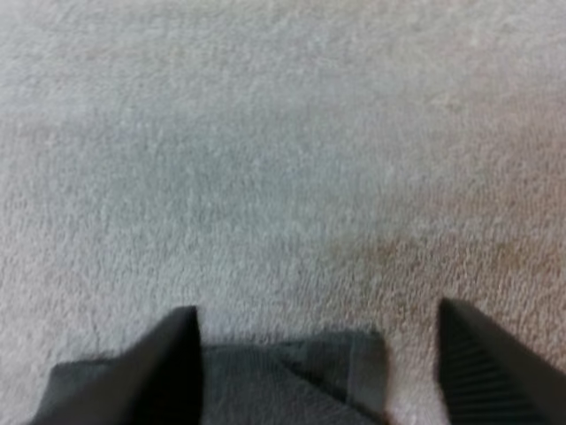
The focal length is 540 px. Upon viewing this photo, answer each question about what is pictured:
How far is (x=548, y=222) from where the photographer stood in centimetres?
23.4

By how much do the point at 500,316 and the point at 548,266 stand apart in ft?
0.098

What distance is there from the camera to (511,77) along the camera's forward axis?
252mm

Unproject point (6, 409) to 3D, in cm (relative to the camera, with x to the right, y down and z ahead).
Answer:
(-13.4, 8.9, 25.6)

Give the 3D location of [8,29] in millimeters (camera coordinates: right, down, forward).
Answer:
(-168, -114, 324)

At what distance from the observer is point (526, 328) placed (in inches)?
8.82

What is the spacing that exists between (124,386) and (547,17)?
0.261m

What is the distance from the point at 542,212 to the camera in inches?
9.26

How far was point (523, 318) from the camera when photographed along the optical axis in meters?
0.225

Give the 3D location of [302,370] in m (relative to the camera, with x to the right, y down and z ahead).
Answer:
(0.005, 0.063, 0.227)

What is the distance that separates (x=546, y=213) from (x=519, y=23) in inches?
3.71

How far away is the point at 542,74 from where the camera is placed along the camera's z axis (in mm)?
251

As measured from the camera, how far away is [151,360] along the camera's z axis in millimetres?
90

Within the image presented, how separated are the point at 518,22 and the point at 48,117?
0.809 feet

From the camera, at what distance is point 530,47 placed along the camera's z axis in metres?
0.254

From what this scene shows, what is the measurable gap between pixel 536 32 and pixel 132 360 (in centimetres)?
24.6

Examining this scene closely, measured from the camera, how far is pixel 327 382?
0.736ft
